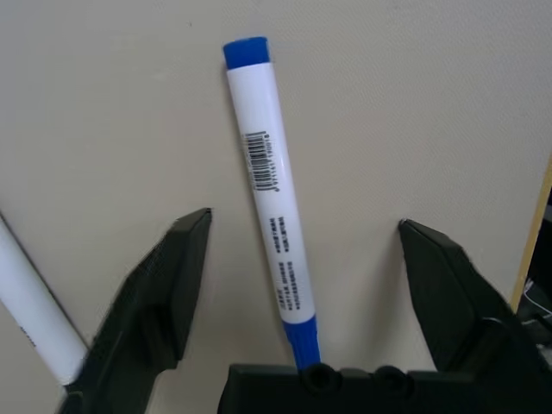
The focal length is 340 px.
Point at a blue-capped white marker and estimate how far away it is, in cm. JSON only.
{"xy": [252, 79], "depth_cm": 11.0}
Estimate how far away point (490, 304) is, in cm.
8.0
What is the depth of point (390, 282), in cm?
14.6
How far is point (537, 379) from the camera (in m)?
0.065
